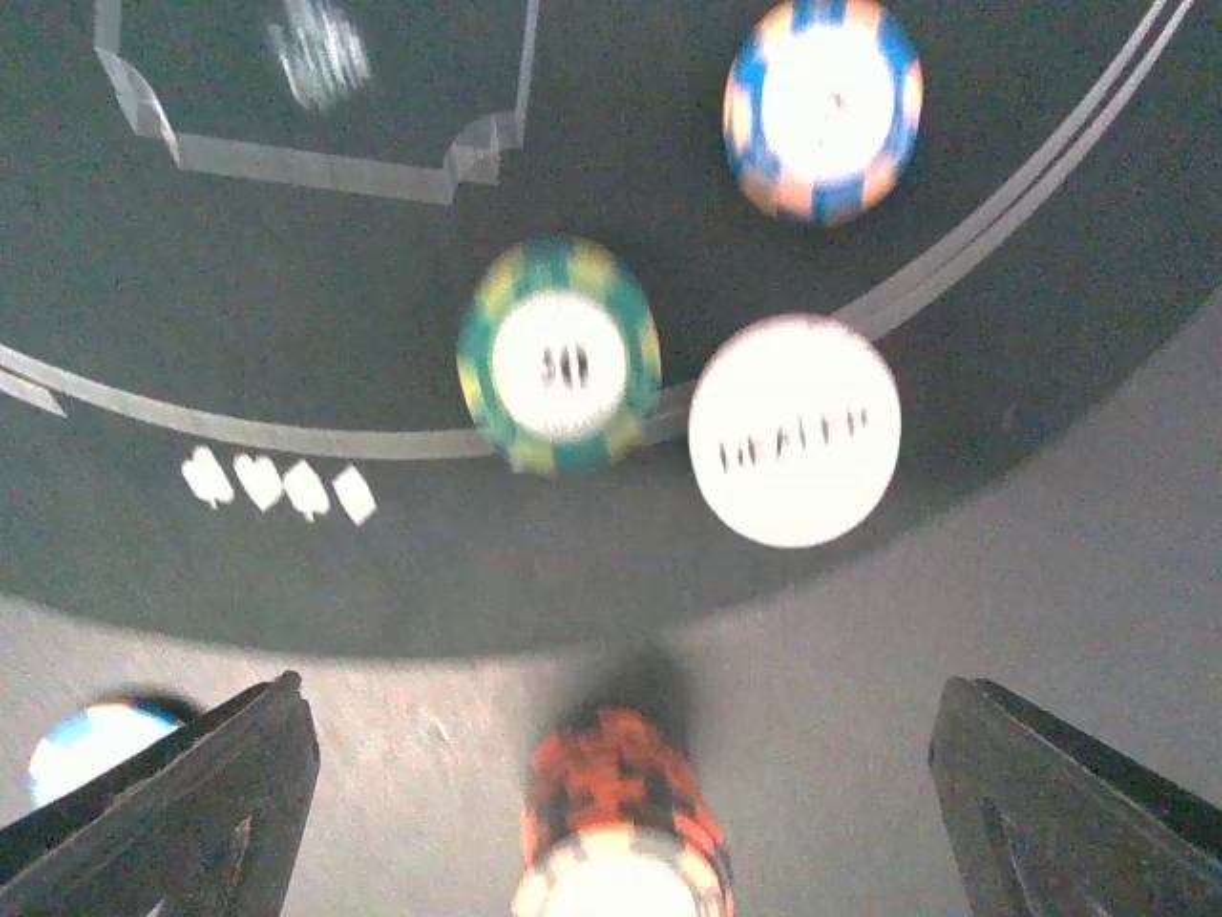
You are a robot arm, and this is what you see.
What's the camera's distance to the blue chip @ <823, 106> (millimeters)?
I'd estimate 152 millimeters.

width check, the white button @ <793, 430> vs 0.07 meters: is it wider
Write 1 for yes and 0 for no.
0

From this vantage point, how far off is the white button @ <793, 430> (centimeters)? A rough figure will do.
Depth: 16 centimeters.

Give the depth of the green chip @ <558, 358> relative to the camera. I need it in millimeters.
About 146 millimeters from the camera.

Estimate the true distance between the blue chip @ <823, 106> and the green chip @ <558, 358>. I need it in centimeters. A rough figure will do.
Approximately 8 centimeters.

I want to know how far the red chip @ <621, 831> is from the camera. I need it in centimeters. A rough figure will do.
14 centimeters, roughly.

